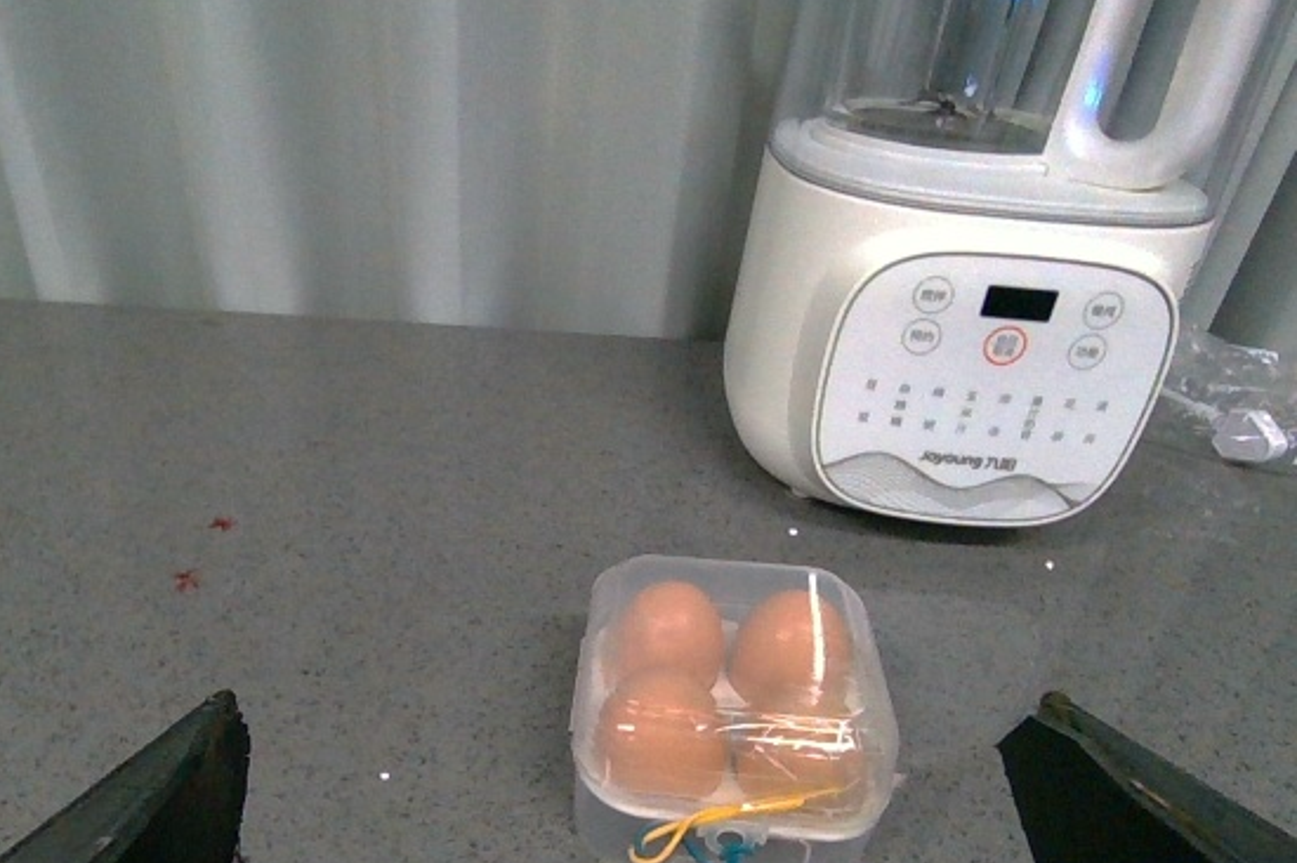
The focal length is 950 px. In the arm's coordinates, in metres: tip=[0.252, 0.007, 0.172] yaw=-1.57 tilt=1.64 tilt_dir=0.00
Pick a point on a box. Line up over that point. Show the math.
Box: pixel (732, 715)
Spot straight below the gripper: below the image
Gap right in the image ≈ 0.052 m
Gap up in the image ≈ 0.150 m
Image right, in the arm's axes = (cos(yaw), sin(yaw)) = (cos(-1.57), sin(-1.57)) = (0.001, -1.000)
Image up, in the arm's axes = (-sin(yaw), cos(yaw)) = (1.000, 0.001)
Move = gap right * image right + gap up * image up = 0.052 * (0.001, -1.000) + 0.150 * (1.000, 0.001) = (0.150, -0.052) m
Goal = tip + move = (0.252, 0.007) + (0.150, -0.052) = (0.402, -0.045) m
Distance to move = sqrt(0.150^2 + (-0.052)^2) = 0.159 m
Already lined up (within 0.02 m)? 0.159 >= 0.02, so no
